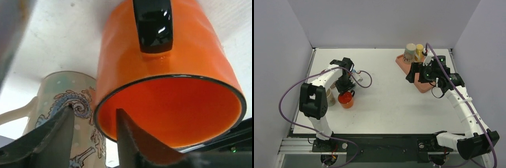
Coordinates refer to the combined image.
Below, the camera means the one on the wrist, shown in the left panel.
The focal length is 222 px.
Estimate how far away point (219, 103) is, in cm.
14.0
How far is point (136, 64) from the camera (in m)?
0.108
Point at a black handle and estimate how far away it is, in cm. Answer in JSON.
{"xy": [152, 8], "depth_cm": 9.1}
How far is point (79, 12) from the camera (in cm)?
17.3
